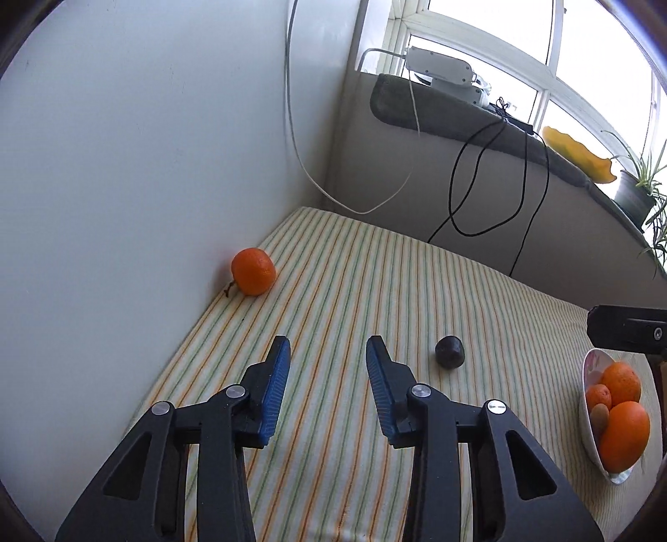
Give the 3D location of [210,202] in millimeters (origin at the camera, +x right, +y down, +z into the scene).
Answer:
(-76, -47, 148)

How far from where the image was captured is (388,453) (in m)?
0.12

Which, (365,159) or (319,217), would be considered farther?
(365,159)

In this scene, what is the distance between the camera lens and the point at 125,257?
91 millimetres

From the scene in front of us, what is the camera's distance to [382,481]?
0.11m

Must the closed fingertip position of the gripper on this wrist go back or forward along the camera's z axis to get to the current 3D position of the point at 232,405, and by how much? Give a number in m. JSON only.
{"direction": "back", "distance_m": 0.061}

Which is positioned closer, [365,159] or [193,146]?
[193,146]

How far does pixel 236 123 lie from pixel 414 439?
0.622ft

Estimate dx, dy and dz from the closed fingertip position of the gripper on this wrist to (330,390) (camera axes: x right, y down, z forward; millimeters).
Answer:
(2, 38, 23)

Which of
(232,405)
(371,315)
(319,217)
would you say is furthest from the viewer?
(319,217)

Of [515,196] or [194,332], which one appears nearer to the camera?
[194,332]

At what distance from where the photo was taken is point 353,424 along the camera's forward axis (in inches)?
5.40

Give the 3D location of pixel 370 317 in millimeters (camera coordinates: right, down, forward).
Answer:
(34, 33, 203)

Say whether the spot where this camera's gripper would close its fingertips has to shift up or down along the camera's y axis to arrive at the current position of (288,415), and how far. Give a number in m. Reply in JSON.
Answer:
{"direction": "down", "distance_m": 0.048}

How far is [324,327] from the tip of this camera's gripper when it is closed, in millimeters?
59

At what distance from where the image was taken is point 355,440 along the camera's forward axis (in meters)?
0.13

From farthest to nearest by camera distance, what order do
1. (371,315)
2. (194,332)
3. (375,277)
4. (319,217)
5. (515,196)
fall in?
(515,196) → (319,217) → (375,277) → (371,315) → (194,332)

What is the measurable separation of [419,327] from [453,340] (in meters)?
0.03

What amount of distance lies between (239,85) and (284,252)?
0.16 m

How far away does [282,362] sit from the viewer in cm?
10.1

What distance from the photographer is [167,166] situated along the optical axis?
0.327ft

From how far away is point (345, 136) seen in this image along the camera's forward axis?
0.38 meters

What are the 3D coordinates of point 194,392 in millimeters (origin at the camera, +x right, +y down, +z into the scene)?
(-84, 72, 133)

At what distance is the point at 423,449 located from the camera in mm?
52

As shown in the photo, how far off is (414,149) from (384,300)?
271mm

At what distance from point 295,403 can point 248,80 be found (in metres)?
0.21

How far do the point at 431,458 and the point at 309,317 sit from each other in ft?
0.50
